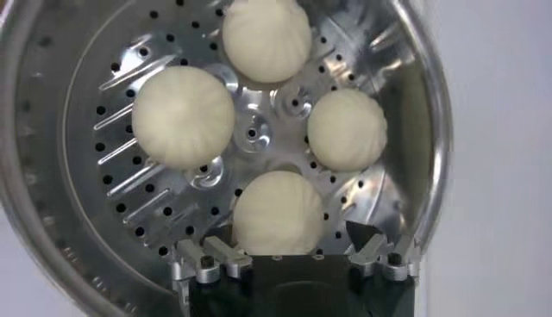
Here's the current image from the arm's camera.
the steamed baozi measured width:
7.0 centimeters
